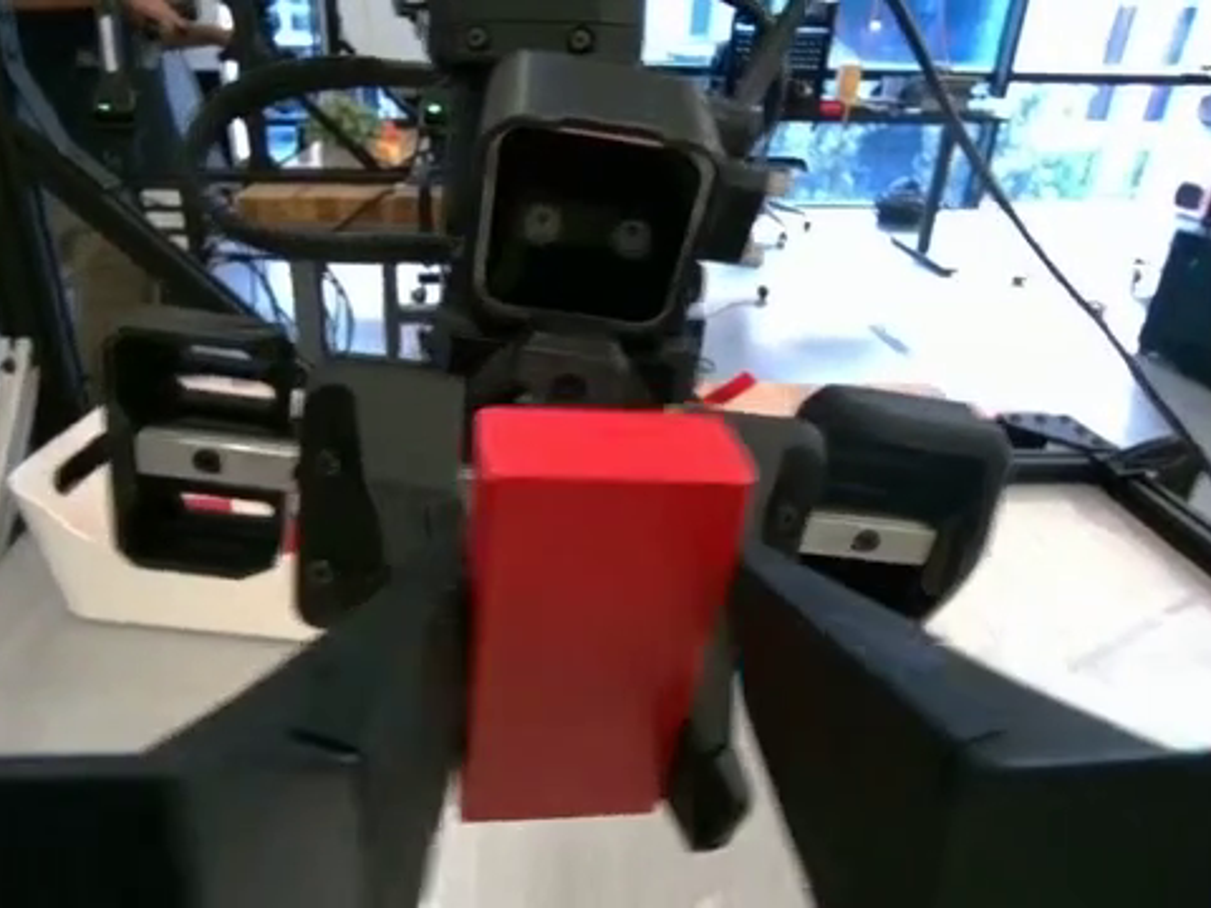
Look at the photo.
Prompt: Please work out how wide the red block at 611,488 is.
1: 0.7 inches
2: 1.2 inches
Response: 2

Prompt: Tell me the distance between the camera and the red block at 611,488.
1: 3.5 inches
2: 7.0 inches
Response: 1

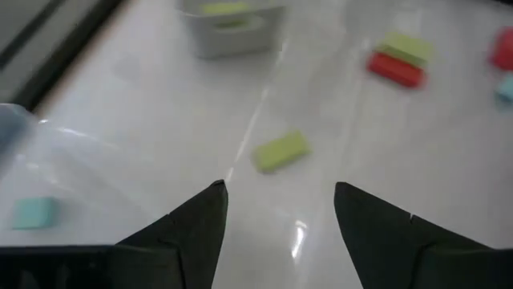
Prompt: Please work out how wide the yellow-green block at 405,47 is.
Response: 1.3 inches

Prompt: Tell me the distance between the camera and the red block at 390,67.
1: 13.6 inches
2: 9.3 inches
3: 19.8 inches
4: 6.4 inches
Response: 1

